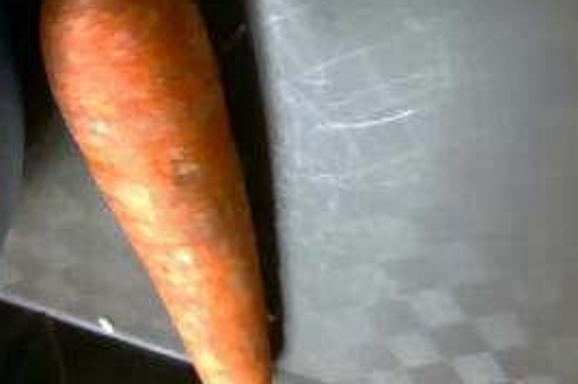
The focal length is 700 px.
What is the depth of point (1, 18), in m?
0.13
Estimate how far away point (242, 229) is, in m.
0.15
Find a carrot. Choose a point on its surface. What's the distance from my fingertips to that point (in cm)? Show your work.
Where the fingertips would meet: pixel (382, 370), depth ≈ 9.5 cm
Carrot: pixel (124, 39), depth ≈ 11.4 cm
Forward = object depth - fingertip depth = 11.4 - 9.5 = 1.9 cm
Right of the fingertips ≈ -4.2 cm
Down from the fingertips ≈ -4.7 cm
Straight-line distance = √(forward² + right² + down²) = √(1.9² + (-4.2)² + (-4.7)²) = 6.6 cm
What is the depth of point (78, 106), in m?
0.12
